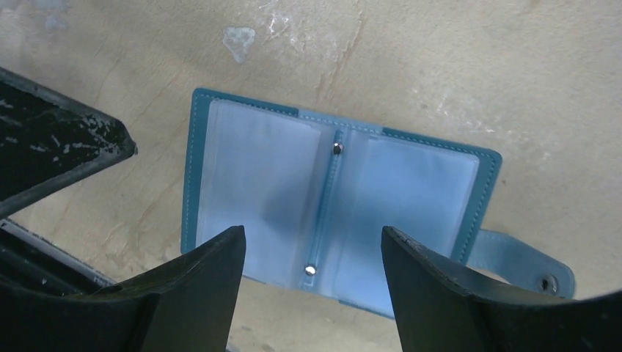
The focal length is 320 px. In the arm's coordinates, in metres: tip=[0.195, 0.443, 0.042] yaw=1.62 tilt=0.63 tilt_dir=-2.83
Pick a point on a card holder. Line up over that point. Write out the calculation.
Card holder: at (309, 176)
Spot straight below the gripper: (320, 221)
Offset right in the image ≈ -0.005 m
Offset up in the image ≈ 0.024 m
Image right, in the arm's axes = (cos(yaw), sin(yaw)) = (cos(1.62), sin(1.62)) = (-0.049, 0.999)
Image up, in the arm's axes = (-sin(yaw), cos(yaw)) = (-0.999, -0.049)
Move = offset right · image right + offset up · image up = -0.005 · (-0.049, 0.999) + 0.024 · (-0.999, -0.049) = (-0.024, -0.006) m
New position = tip + move = (0.195, 0.443) + (-0.024, -0.006) = (0.171, 0.437) m
Distance to move = √((-0.024)² + (-0.006)²) = 0.025 m
Already lined up (within 0.02 m)? 0.025 ≥ 0.02, so no
